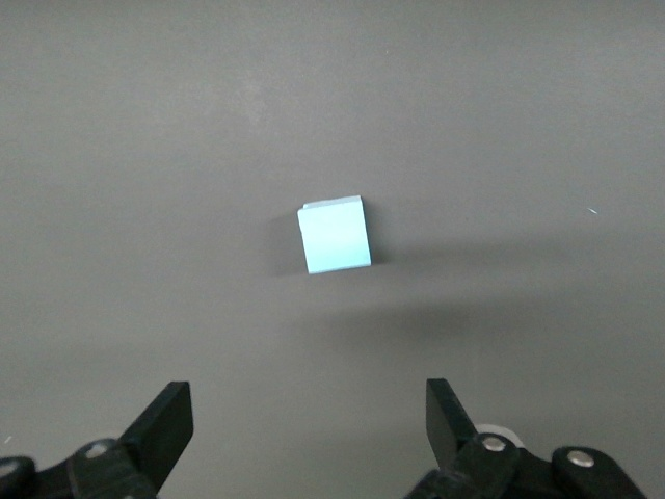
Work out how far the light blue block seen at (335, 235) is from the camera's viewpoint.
14.3in
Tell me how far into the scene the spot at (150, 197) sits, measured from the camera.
16.6in
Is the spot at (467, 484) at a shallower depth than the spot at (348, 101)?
Yes
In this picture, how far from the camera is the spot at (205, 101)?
15.8in
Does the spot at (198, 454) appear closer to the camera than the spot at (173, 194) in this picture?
No
